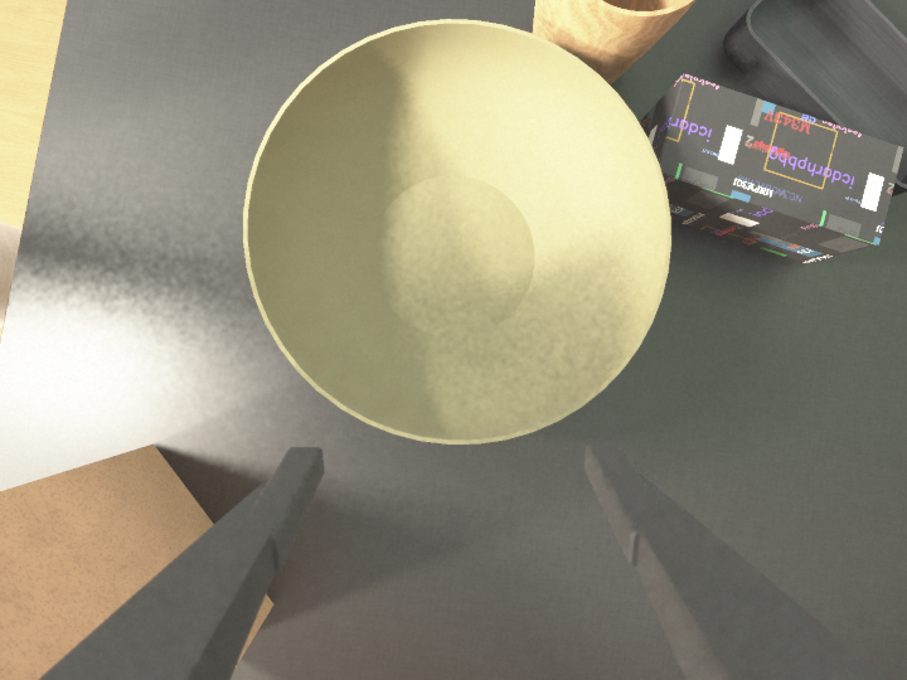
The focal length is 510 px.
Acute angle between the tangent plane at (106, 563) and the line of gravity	0 deg
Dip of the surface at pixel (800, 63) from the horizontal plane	0 deg
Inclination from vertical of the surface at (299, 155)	27 deg
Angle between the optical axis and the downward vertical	4 deg
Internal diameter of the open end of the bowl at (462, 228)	8.0 inches
